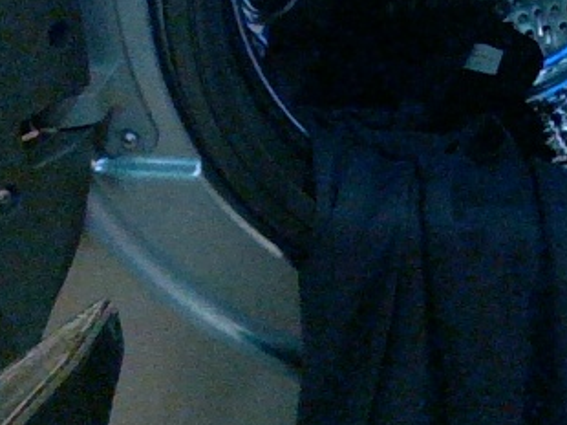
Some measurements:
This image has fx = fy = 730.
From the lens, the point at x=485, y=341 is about 39.2 centimeters away.
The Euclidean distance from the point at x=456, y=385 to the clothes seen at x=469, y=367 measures 1.2 centimeters.
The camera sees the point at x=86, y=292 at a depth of 41.3 centimeters.
